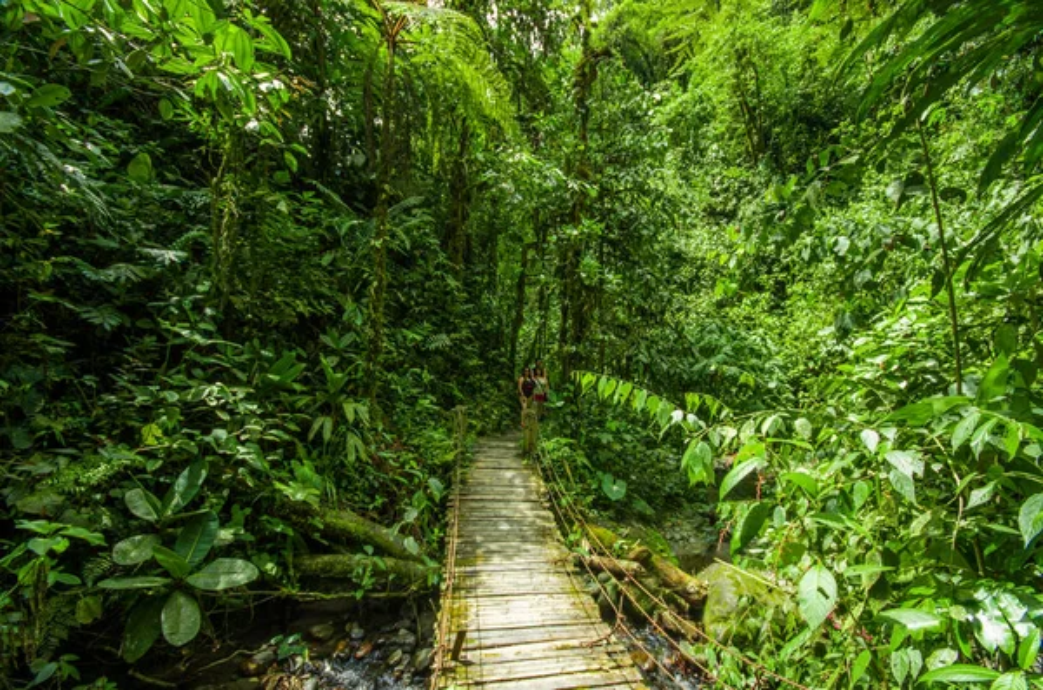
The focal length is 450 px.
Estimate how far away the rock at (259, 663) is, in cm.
347.9
